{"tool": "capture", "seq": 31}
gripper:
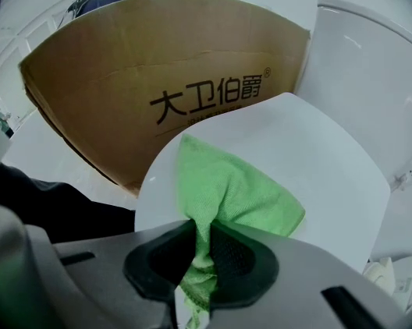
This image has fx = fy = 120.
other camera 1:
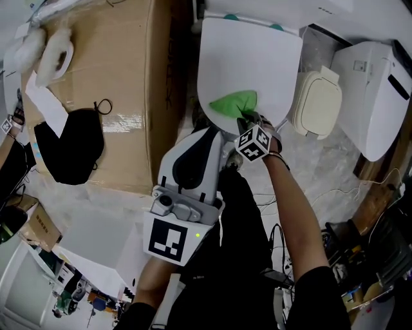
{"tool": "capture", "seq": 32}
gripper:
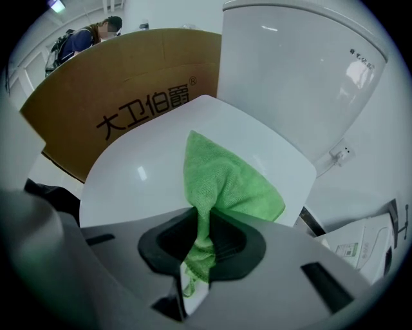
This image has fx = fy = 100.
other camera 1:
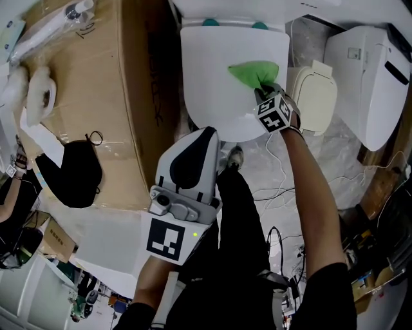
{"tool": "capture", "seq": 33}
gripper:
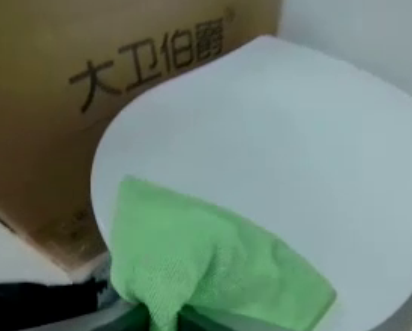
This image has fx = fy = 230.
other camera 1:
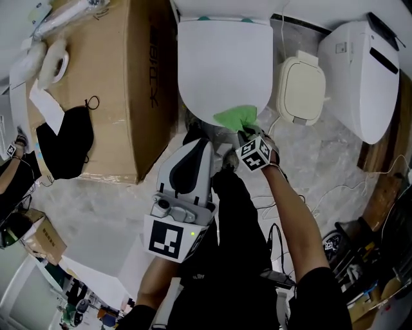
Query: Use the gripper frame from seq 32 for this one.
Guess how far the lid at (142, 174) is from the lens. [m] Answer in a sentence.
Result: I'd estimate 0.142 metres.
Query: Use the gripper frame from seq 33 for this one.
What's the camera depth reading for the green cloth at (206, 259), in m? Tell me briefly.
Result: 0.106 metres.
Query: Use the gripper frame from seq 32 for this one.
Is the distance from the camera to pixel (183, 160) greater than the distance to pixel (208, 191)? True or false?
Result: true
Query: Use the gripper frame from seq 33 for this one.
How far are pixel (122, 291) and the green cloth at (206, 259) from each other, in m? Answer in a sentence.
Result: It's about 0.044 metres.
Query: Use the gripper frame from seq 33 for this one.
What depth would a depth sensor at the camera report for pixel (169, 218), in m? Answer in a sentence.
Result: Its depth is about 0.114 metres.
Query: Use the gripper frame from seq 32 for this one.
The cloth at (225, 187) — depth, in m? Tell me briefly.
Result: 0.113 metres, roughly.
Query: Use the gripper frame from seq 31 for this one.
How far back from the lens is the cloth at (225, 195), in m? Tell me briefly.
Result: Around 0.114 metres.
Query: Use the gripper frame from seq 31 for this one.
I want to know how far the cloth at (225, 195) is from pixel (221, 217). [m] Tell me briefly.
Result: 0.022 metres or so.
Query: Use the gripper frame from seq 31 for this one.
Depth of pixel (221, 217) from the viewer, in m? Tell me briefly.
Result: Close to 0.107 metres.
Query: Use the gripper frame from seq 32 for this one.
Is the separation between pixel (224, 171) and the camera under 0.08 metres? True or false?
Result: false
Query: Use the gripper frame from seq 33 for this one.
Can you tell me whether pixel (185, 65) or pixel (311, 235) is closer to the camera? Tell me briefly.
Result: Closer: pixel (311, 235)
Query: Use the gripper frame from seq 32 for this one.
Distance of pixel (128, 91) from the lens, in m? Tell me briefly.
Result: Roughly 0.193 metres from the viewpoint.
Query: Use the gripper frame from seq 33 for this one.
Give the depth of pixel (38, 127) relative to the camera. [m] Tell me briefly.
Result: Roughly 0.286 metres.
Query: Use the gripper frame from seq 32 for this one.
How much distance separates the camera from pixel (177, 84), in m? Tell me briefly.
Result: Roughly 0.274 metres.
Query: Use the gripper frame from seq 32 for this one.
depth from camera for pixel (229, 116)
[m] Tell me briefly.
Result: Roughly 0.200 metres from the viewpoint.
